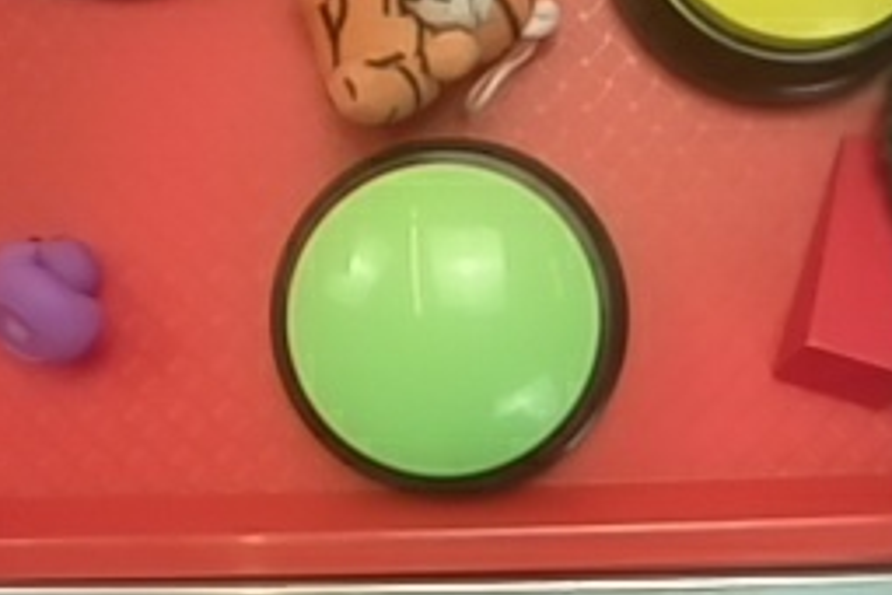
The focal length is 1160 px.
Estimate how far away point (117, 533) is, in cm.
27.9
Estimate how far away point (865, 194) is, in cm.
28.2
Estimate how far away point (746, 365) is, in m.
0.290
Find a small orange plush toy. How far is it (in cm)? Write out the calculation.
Position in the image: (411, 19)
Opposite edges: (310, 34), (552, 1)
Size in the image = √((552 − 310)² + (34 − 1)²) = 244 px
Actual size ≈ 5.8 cm
Depth = focal length × actual size / size in the image = 1160 × 5.8 / 244 = 27.6 cm
